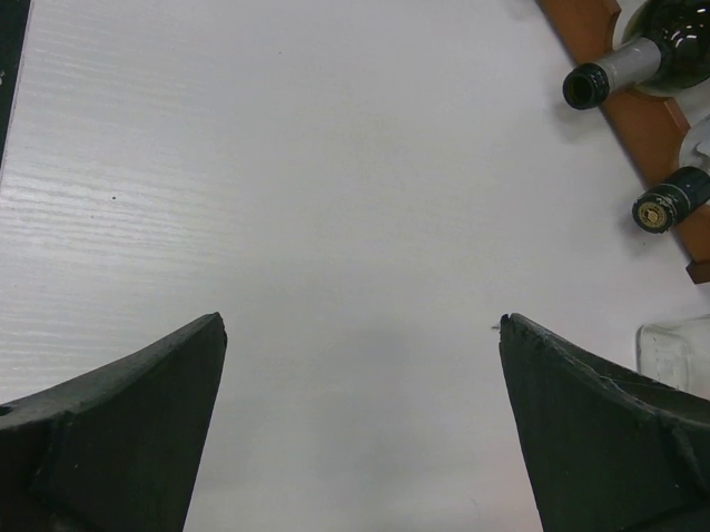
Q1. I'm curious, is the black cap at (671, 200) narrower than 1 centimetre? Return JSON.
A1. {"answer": false}

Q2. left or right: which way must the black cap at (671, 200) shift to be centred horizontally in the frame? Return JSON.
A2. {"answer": "left"}

